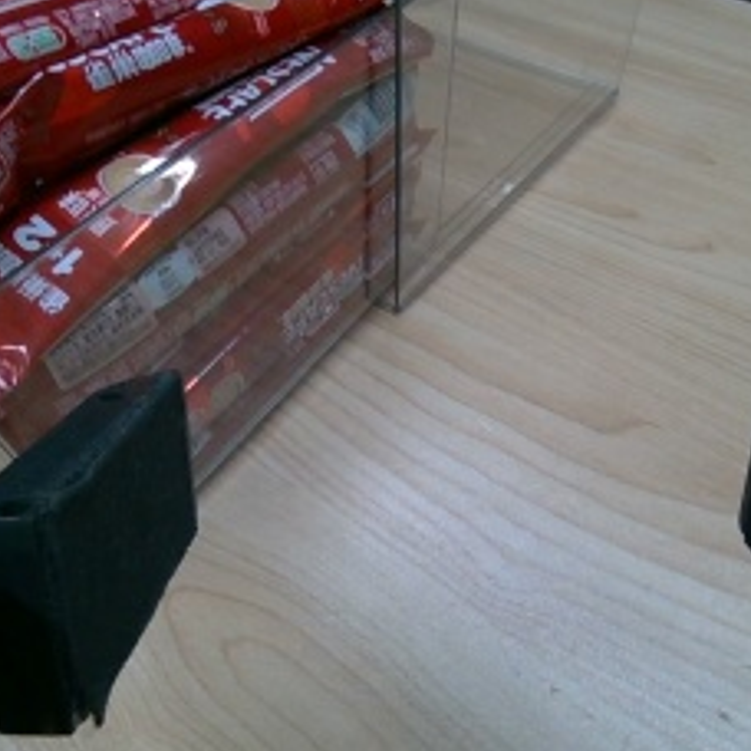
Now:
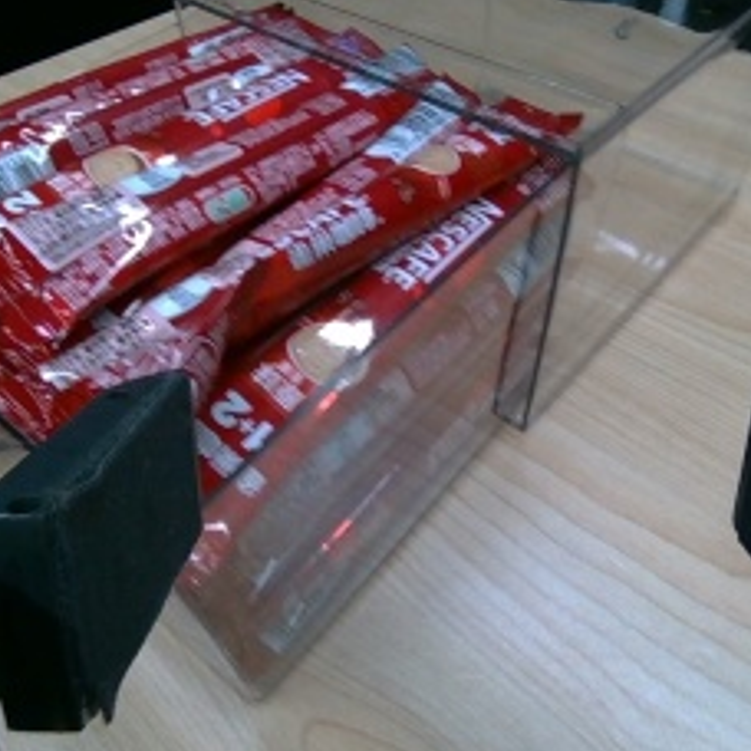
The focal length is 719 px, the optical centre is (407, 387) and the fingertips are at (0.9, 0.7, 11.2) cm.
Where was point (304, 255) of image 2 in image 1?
[103, 75]
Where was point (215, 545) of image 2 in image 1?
[17, 362]
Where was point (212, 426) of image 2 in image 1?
[13, 249]
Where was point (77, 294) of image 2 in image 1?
out of view
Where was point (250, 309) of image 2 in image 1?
[46, 130]
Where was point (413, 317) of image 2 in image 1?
[229, 148]
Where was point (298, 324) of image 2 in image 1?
[112, 158]
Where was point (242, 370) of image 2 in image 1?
[48, 197]
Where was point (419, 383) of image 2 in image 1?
[252, 228]
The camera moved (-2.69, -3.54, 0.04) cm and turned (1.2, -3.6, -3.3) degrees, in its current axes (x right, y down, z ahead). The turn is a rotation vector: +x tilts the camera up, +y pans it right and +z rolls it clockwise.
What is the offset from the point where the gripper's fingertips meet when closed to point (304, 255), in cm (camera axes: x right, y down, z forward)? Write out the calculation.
Same point in image 1: (103, 75)
Lens distortion: small
Corrected for the turn = (103, 75) rotated by (-1.2, 3.6, 3.3) degrees = (175, 85)
Disparity in y = 85 - 255 = -170 px
Pixels from centre = 85 - 387 = -302 px
Depth = (focal length * move down - pixels from centre * move ahead) / disparity = (719 * (-3.54) - (-302) * 0.04) / (-170) = (-2545.26 - (-12.08)) / (-170) = -2533.18 / (-170) = 14.9 cm
Right of the camera = (x - centre x) * depth / focal length = (304 - 407) * 14.9 / 719 = -2.1 cm
Down from the camera = (y - centre y) * depth / focal length = (255 - 387) * 14.9 / 719 = -2.7 cm
From the fingertips = (right, down, depth) - fingertips = (-2.1, -2.7, 14.9) - (0.9, 0.7, 11.2) = (-3.0, -3.4, 3.7) cm
Between the fingers? no
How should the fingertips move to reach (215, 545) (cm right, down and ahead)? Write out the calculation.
Same point in image 1: (17, 362)
Lens distortion: small
Corrected for the turn = (17, 362) rotated by (-1.2, 3.6, 3.3) degrees = (75, 357)
Disparity in y = 357 - 545 = -188 px
Pixels from centre = 357 - 387 = -30 px
Depth = (focal length * move down - pixels from centre * move ahead) / disparity = (719 * (-3.54) - (-30) * 0.04) / (-188) = (-2545.26 - (-1.2)) / (-188) = -2544.06 / (-188) = 13.5 cm
Right of the camera = (x - centre x) * depth / focal length = (215 - 407) * 13.5 / 719 = -3.6 cm
Down from the camera = (y - centre y) * depth / focal length = (545 - 387) * 13.5 / 719 = 3.0 cm
From the fingertips = (right, down, depth) - fingertips = (-3.6, 3.0, 13.5) - (0.9, 0.7, 11.2) = (-4.5, 2.3, 2.3) cm
Between the fingers? no
